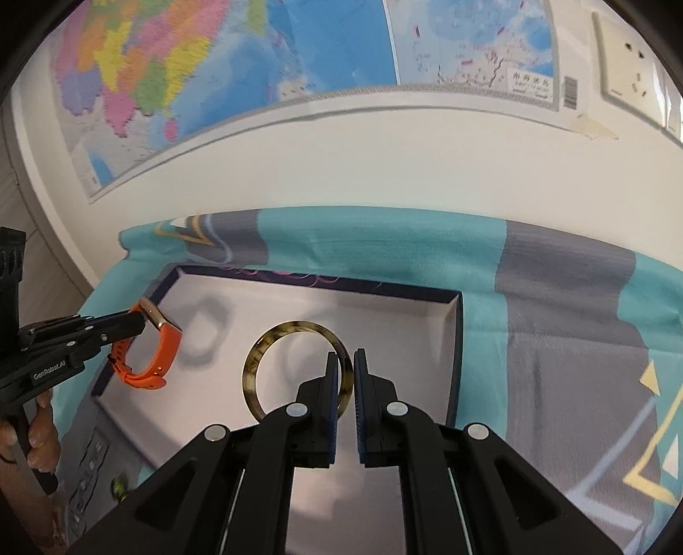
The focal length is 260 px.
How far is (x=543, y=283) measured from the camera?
201 millimetres

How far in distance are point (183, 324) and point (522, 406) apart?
0.305m

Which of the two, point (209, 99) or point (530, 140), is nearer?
point (530, 140)

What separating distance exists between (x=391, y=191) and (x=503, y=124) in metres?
0.121

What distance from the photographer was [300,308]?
219mm

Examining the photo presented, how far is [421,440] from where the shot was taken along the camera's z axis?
61mm

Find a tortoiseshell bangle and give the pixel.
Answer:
[256,363]

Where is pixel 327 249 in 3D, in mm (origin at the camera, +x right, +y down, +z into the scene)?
(-17, -47, 267)

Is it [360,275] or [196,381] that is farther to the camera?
[360,275]

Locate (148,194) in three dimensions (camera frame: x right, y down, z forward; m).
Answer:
(-0.334, -0.171, 0.332)

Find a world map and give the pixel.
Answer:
(239, 64)

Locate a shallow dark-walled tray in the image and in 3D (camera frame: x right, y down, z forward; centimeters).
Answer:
(455, 354), at (6.6, 3.6, 14.3)

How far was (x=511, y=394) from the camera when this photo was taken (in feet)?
0.457

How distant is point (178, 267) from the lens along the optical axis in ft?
0.868

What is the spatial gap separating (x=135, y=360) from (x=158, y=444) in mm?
107

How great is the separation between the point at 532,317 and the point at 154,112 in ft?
1.563

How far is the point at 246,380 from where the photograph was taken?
0.439 feet

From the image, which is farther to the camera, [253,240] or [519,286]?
[253,240]

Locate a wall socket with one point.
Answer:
(632, 64)

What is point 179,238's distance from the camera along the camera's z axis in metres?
0.346

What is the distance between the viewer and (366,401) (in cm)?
8.1
